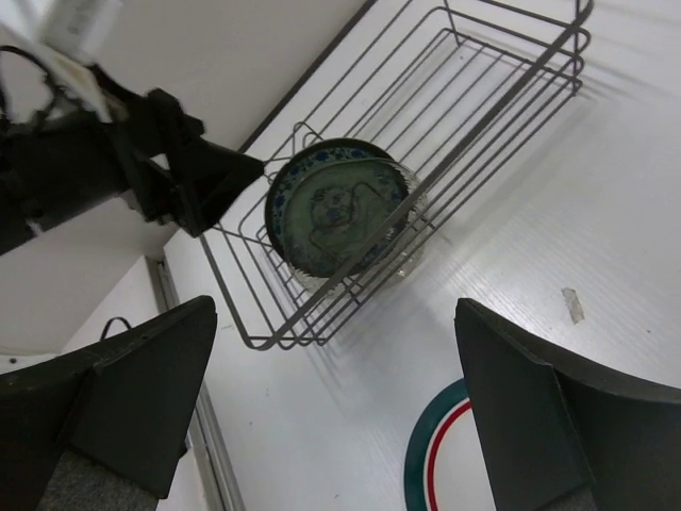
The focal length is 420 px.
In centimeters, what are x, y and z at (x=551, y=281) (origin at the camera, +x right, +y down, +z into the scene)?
(17.3, 2.5, 35.6)

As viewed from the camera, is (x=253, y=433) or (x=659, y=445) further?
(x=253, y=433)

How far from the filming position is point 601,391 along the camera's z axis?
6.7cm

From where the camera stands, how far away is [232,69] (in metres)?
0.65

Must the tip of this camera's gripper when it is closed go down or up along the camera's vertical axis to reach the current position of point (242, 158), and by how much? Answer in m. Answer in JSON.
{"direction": "up", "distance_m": 0.089}

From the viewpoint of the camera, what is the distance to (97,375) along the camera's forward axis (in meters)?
0.08

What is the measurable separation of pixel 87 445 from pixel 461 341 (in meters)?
0.11

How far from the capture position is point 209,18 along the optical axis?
1.931ft

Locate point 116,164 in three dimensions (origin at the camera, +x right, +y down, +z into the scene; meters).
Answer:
(-0.144, -0.054, 0.255)

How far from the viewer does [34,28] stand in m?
0.19

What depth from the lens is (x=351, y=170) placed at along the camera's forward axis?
1.298 feet

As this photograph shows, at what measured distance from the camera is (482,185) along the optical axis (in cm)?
42.9

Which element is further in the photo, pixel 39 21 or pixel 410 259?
pixel 410 259

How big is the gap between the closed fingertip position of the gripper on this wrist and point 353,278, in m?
0.32

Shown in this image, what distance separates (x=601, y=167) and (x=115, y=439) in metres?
0.41

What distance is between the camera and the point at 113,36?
54.9cm

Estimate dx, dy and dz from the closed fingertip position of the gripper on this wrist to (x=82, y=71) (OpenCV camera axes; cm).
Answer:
(-13.8, -11.7, 7.4)

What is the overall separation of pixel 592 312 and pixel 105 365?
1.136 ft

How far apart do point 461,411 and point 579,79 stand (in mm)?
341

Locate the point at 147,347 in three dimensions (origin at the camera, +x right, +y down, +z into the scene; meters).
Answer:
(-0.048, 0.023, 0.099)

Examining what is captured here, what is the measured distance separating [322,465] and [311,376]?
0.297 feet

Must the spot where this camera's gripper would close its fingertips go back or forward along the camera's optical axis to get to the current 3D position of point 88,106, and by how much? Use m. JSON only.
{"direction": "forward", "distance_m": 0.086}

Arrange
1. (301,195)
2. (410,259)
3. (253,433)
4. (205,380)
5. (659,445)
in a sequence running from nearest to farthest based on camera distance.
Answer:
(659,445) → (301,195) → (410,259) → (253,433) → (205,380)

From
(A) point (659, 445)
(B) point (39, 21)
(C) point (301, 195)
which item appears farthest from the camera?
(C) point (301, 195)

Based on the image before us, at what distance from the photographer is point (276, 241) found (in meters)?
0.42

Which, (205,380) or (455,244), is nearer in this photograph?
(455,244)

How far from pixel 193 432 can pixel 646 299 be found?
50.6cm
